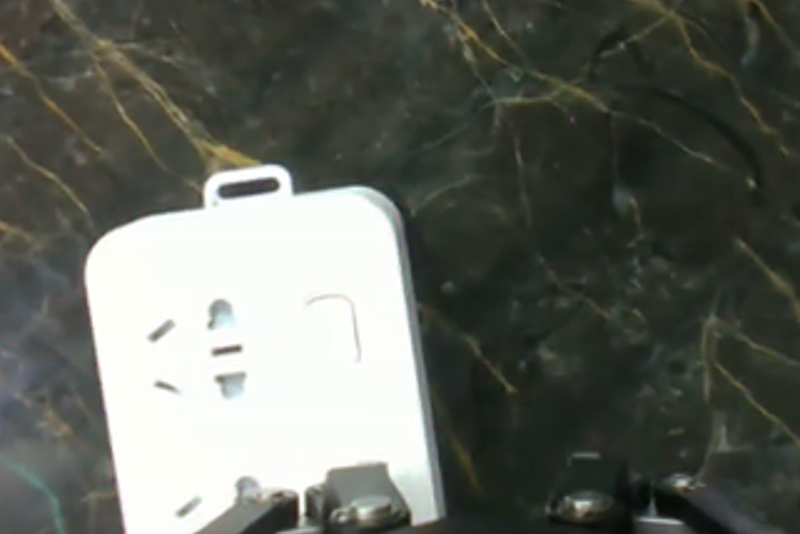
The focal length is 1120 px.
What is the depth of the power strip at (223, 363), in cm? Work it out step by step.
Physical size ≈ 7.2 cm
Edges: (103, 382), (416, 333)
Apparent size = √((416 - 103)² + (382 - 333)²) = 317 px
Distance from the camera = focal length × physical size / apparent size = 1120 × 7.2 / 317 = 25.4 cm
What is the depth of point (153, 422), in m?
0.260
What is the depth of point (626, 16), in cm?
28.6
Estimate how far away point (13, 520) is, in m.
0.289
